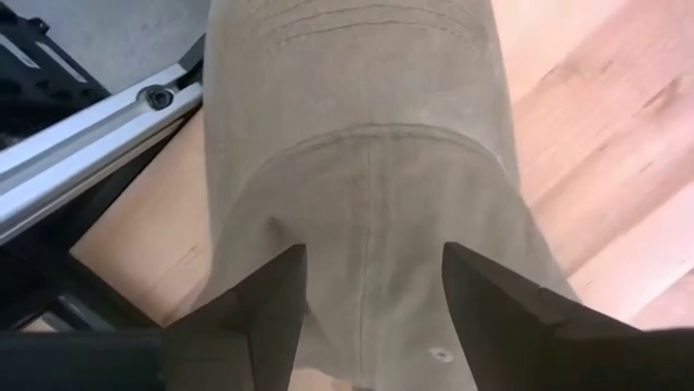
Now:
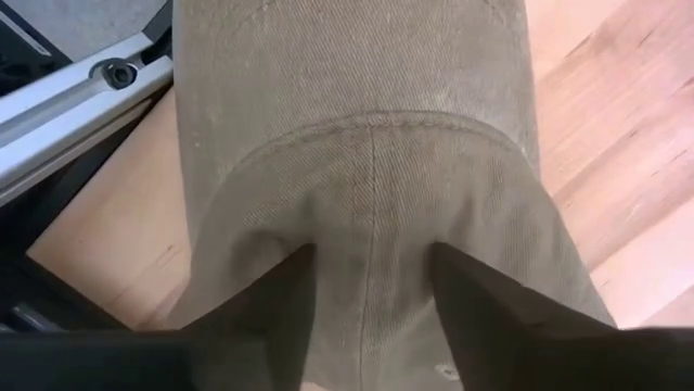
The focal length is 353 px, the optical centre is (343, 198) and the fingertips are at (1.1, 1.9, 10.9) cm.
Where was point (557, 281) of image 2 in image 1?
[532, 273]
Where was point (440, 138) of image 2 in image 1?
[425, 146]
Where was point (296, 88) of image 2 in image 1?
[306, 106]
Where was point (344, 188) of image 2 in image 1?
[345, 188]
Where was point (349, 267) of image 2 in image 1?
[348, 255]
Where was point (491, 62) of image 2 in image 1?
[466, 84]
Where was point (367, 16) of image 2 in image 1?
[363, 50]
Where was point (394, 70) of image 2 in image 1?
[385, 91]
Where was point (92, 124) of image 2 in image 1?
[136, 138]
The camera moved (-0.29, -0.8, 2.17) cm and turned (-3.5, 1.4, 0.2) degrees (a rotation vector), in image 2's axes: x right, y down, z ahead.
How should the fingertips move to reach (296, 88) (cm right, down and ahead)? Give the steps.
Same point in image 1: (306, 106)
Lens distortion: small
With the camera's turn undone = (306, 106) rotated by (3.5, -1.4, -0.2) degrees = (296, 82)
Disparity in y = 82 - 88 = -6 px, too small to triangulate
Depth by eye ≈ 10.2 cm
Right of the camera = (x - centre x) * depth / focal length = (296 - 343) * 10.2 / 353 = -1.4 cm
Down from the camera = (y - centre y) * depth / focal length = (88 - 198) * 10.2 / 353 = -3.2 cm
Offset = (right, down, depth) - fingertips = (-1.4, -3.2, 10.2) - (1.1, 1.9, 10.9) = (-2.5, -5.1, -0.7) cm
Is that point where the fingertips would close? no
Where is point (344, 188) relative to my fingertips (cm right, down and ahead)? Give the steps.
Same point in image 1: (345, 188)
Lens distortion: small
With the camera's turn undone = (345, 188) rotated by (3.5, -1.4, -0.2) degrees = (336, 166)
Disparity in y = 166 - 188 = -22 px
Pixels from centre = 166 - 198 = -32 px
Depth = (focal length * move down - pixels from centre * move ahead) / disparity = (353 * (-0.8) - (-32) * 2.17) / (-22) = (-282.4 - (-69.44)) / (-22) = -212.96 / (-22) = 9.7 cm
Right of the camera = (x - centre x) * depth / focal length = (344 - 343) * 9.7 / 353 = 0.0 cm
Down from the camera = (y - centre y) * depth / focal length = (188 - 198) * 9.7 / 353 = -0.3 cm
Offset = (right, down, depth) - fingertips = (0.0, -0.3, 9.7) - (1.1, 1.9, 10.9) = (-1.1, -2.2, -1.2) cm
Is that point where the fingertips would close? no
